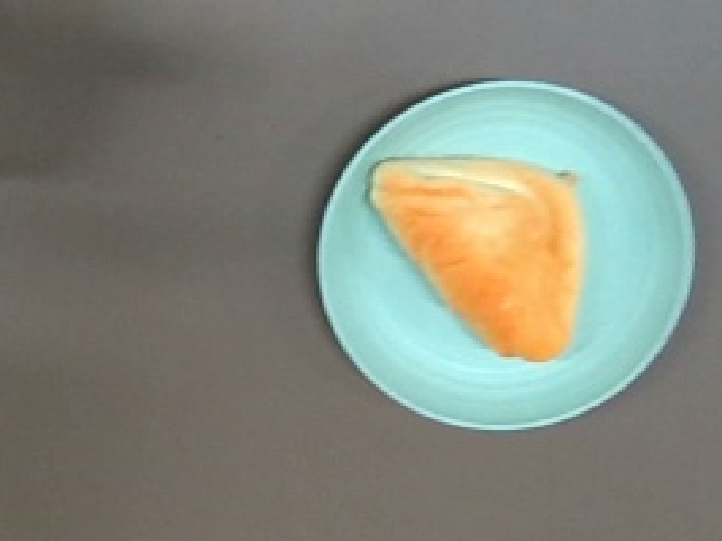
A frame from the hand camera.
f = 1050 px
Please report the distance between the lens and the spot at pixel 306,409.

24.5 inches

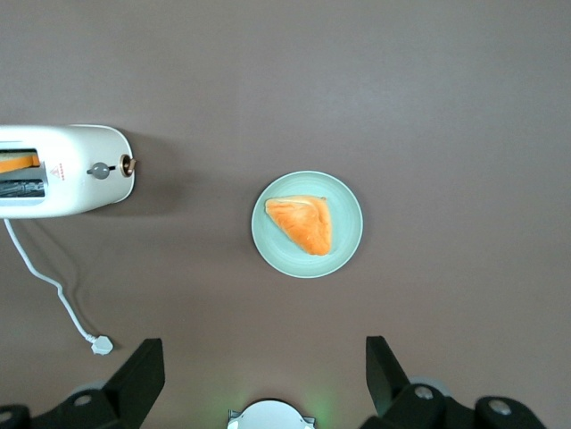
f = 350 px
Please report the distance between the lens and the small round knob near 126,164.

22.7 inches

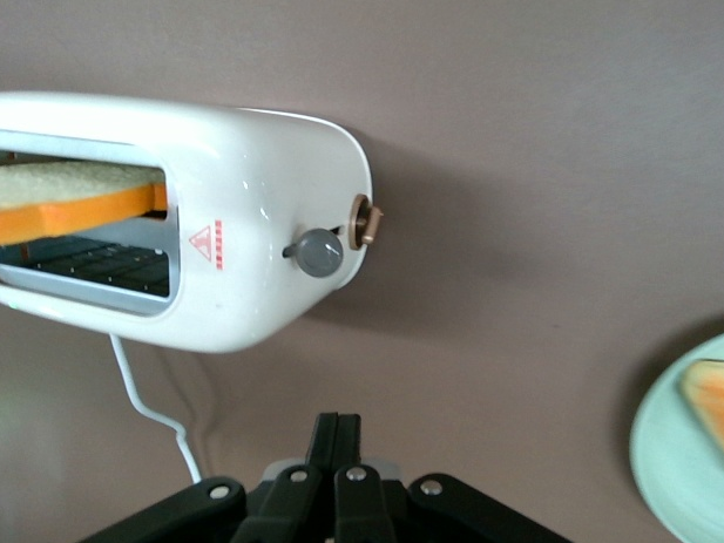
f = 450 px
Please report the distance between the lens and the red triangle sticker near 205,244.

8.5 inches

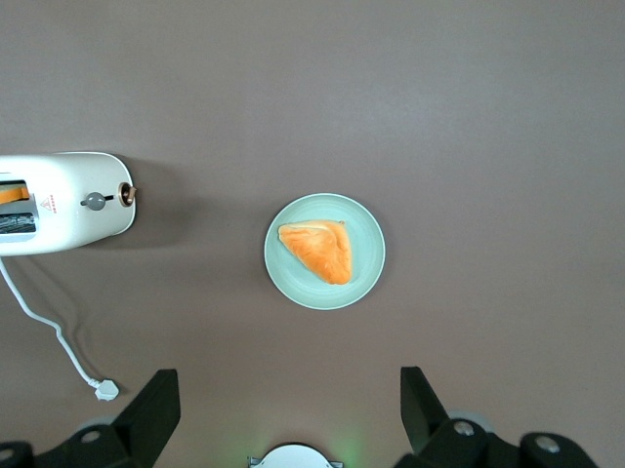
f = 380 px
Please report the distance between the lens and the round stub near 128,195.

23.0 inches

